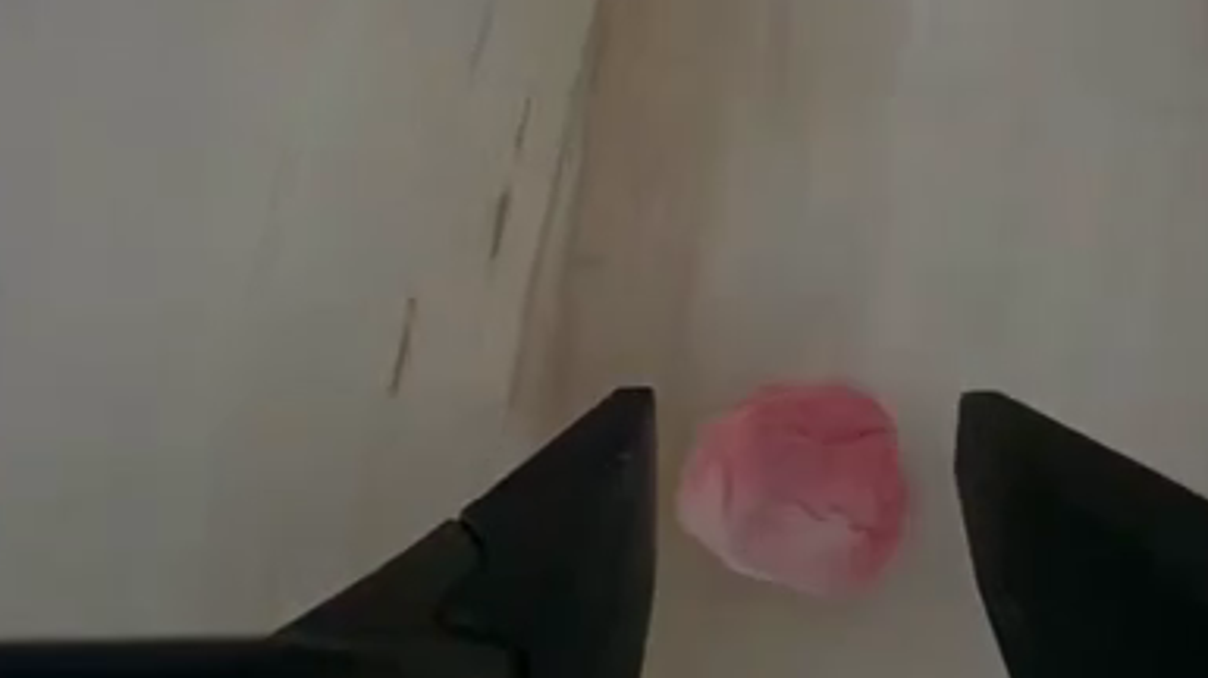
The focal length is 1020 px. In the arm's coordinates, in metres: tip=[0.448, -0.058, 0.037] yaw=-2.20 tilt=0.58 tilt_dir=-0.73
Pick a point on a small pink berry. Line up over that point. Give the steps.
Small pink berry: pixel (792, 491)
Going straight down, the gripper lands at: (783, 458)
Error right in the image ≈ 0.002 m
Error up in the image ≈ -0.004 m
Image right, in the arm's axes = (cos(yaw), sin(yaw)) = (cos(-2.20), sin(-2.20)) = (-0.589, -0.808)
Image up, in the arm's axes = (-sin(yaw), cos(yaw)) = (0.808, -0.589)
Move = error right × image right + error up × image up = 0.002 × (-0.589, -0.808) + (-0.004) × (0.808, -0.589) = (-0.004, 0.001) m
Goal = tip + move = (0.448, -0.058) + (-0.004, 0.001) = (0.444, -0.057) m
Length of the move = √((-0.004)² + 0.001²) = 0.004 m
Lined up before moving (within 0.02 m)? 0.004 < 0.02, so yes
